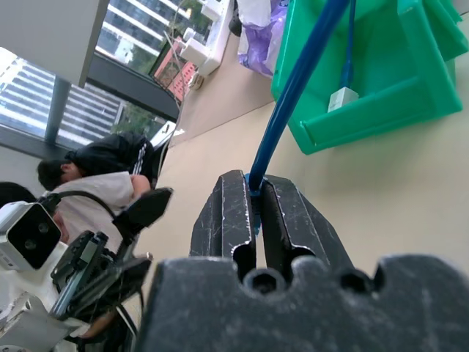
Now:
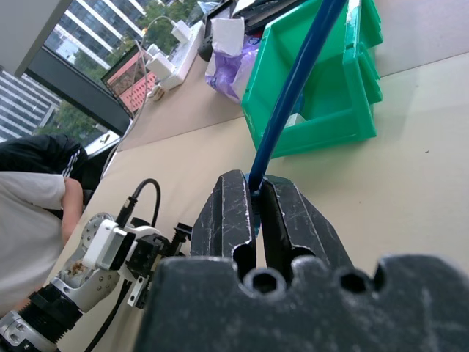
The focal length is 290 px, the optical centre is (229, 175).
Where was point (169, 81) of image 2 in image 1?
[206, 66]
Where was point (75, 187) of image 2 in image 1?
[142, 182]
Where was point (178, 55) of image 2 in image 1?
[211, 35]
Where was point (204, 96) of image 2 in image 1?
[242, 77]
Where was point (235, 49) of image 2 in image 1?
[262, 18]
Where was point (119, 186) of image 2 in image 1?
[174, 183]
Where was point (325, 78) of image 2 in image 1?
[379, 31]
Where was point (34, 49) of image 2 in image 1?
[87, 58]
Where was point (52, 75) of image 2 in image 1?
[109, 79]
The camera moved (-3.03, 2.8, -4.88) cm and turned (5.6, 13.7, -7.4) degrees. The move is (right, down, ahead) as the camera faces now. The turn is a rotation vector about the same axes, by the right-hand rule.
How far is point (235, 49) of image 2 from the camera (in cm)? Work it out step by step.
Same point in image 1: (262, 18)
Lens distortion: small
With the camera's turn undone = (262, 18) rotated by (-5.6, -13.7, 7.4) degrees = (210, 55)
Shift in x = 210 - 235 = -25 px
Pixels from centre = 210 - 229 = -19 px
Depth = (focal length × move right - pixels from centre × move ahead) / shift = (290 × (-3.03) - (-19) × (-4.88)) / (-25) = (-878.7 - 92.72) / (-25) = -971.42 / (-25) = 38.9 cm
